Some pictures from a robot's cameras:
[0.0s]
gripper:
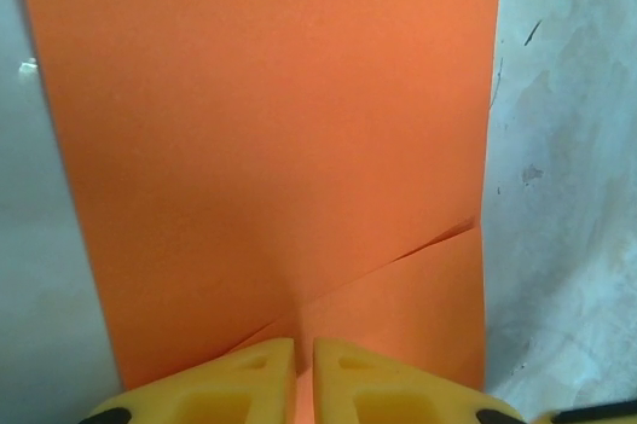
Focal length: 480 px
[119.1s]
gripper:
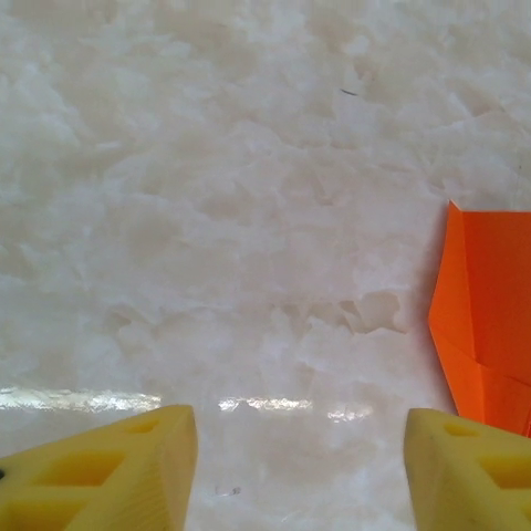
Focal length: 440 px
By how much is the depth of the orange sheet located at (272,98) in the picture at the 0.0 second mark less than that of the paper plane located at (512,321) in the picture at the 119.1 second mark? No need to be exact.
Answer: 18 cm.
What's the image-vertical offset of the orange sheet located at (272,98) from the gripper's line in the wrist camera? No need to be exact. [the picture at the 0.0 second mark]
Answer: 5 cm up.
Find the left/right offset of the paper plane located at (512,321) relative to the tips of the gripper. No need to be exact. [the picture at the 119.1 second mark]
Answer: 13 cm to the right.
